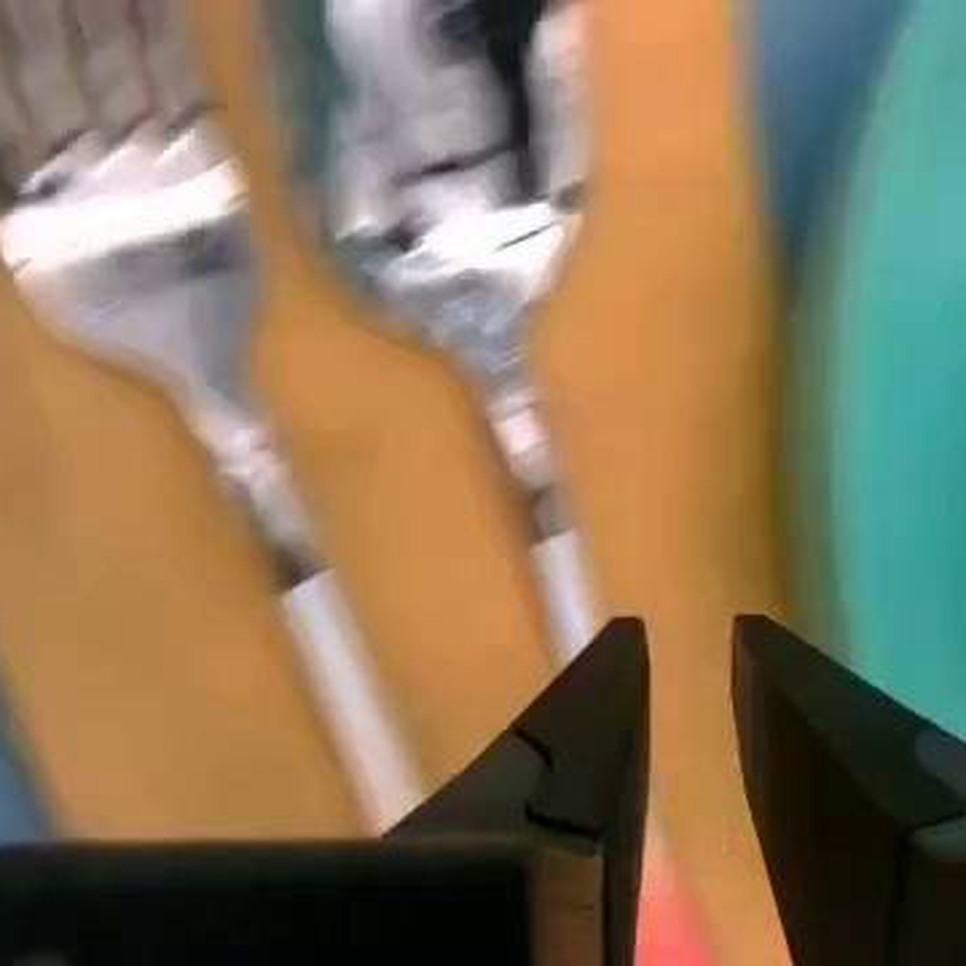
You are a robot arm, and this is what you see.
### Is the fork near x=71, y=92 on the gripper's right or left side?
left

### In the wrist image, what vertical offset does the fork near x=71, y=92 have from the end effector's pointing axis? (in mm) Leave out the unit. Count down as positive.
-64

